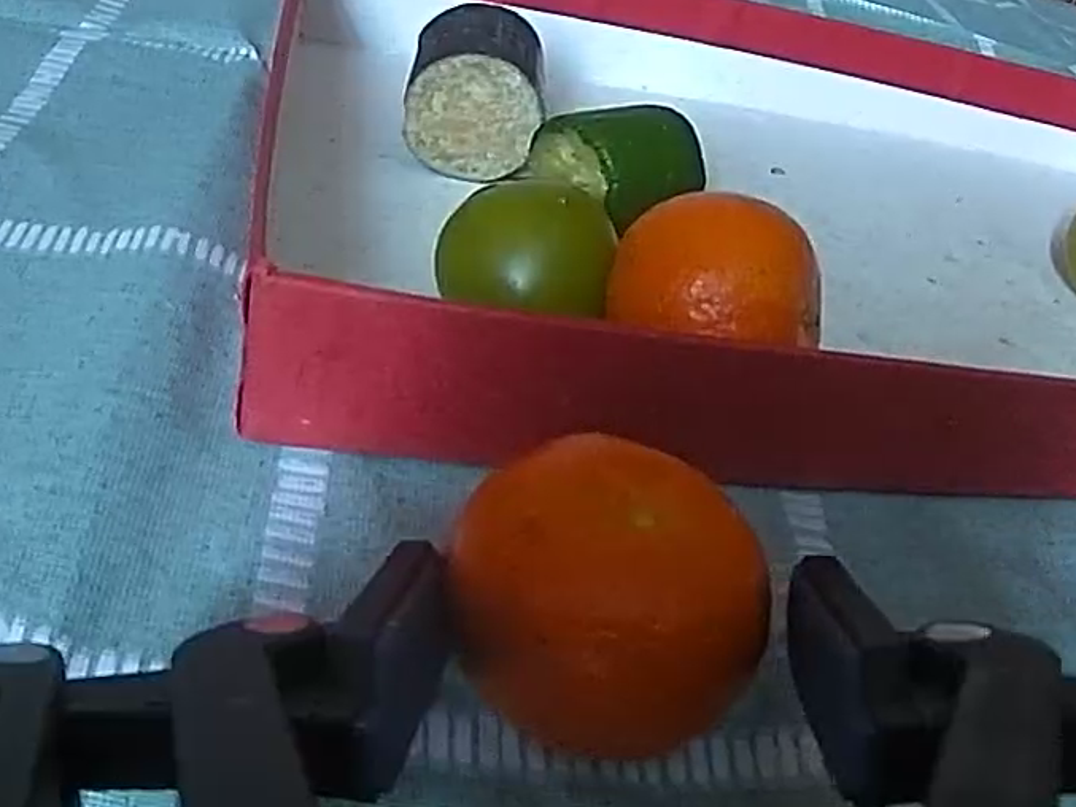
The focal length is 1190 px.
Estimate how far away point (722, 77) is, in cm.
36.7
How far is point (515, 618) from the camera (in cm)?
13.4
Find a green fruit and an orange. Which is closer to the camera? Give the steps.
Green fruit: at (526, 242), depth ≈ 20.8 cm
Orange: at (606, 572), depth ≈ 13.4 cm
Compare the depths: 13.4 < 20.8
Closer to the camera: orange
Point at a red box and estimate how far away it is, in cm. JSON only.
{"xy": [941, 156], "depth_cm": 38.4}
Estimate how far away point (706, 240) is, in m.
0.202
